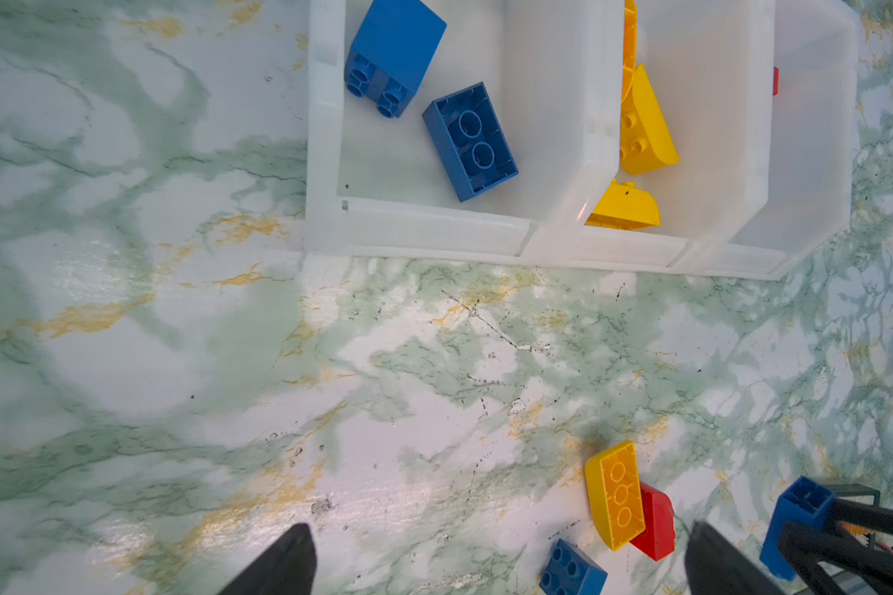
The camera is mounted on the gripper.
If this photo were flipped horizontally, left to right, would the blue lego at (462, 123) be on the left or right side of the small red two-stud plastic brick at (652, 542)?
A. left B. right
B.
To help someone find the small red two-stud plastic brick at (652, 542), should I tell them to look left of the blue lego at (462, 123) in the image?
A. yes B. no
B.
